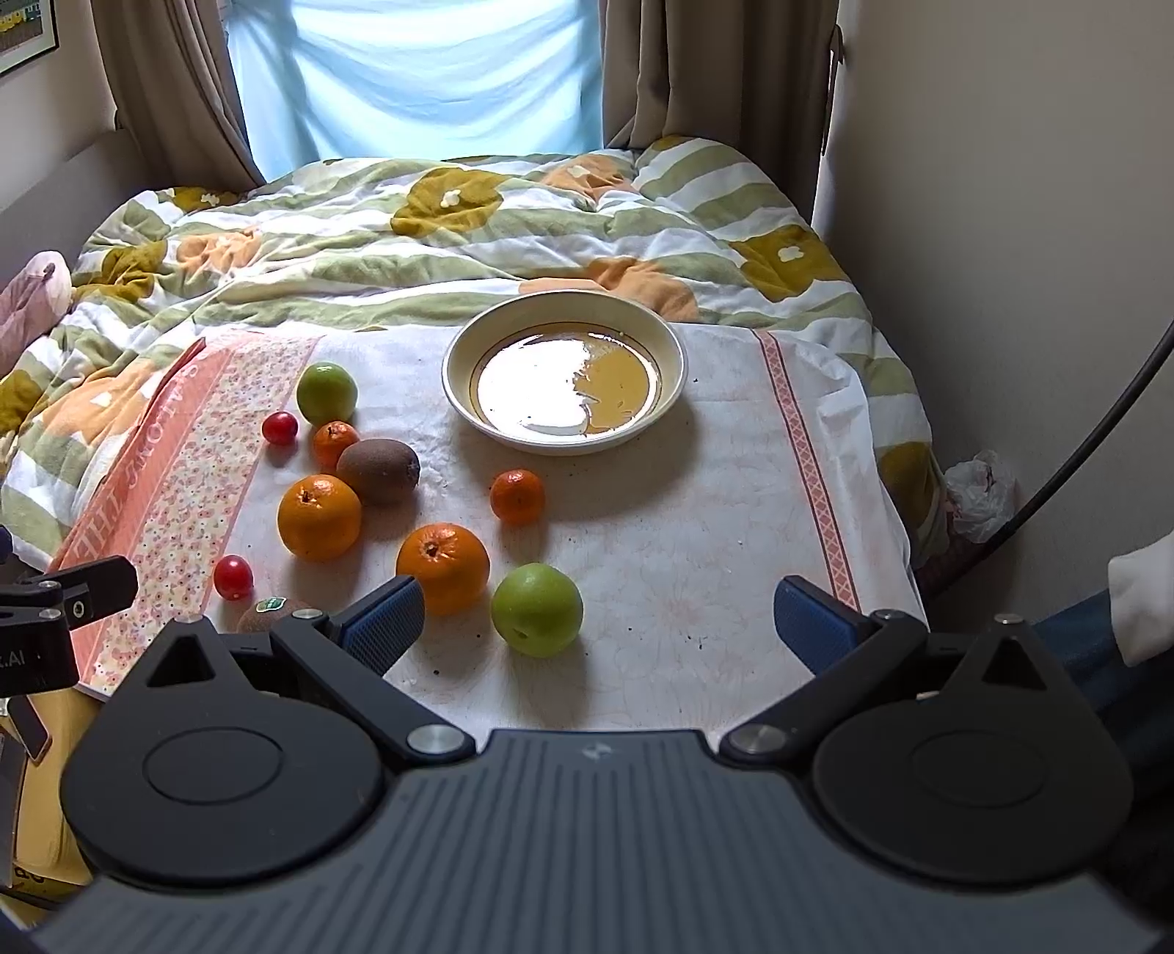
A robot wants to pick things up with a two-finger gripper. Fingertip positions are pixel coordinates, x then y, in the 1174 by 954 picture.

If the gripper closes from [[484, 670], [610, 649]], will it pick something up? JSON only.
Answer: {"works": false, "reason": "slips"}

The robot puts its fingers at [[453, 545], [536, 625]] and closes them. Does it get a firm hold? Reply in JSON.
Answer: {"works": false, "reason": "finger_hits_object"}

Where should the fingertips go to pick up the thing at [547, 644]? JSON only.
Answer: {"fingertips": [[478, 631], [599, 609]]}

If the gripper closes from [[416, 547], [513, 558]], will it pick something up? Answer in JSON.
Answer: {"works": false, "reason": "misses"}

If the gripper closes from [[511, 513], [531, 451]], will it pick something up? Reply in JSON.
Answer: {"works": false, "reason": "blocked"}

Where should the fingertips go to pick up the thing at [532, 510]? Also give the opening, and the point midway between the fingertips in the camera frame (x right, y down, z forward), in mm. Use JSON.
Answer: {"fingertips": [[467, 503], [575, 504]], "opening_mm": 76, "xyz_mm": [-51, 36, 376]}

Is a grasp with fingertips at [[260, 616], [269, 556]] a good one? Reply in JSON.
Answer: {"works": false, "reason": "misses"}

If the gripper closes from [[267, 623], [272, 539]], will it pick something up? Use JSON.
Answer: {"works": false, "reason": "misses"}

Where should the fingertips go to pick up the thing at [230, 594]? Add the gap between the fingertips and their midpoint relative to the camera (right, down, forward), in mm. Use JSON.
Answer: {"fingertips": [[217, 611], [261, 558]], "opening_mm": 53, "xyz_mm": [-255, 96, 325]}

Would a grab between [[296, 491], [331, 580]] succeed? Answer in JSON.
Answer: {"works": true}

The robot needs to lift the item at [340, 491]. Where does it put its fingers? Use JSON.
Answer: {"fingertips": [[275, 540], [371, 498]]}

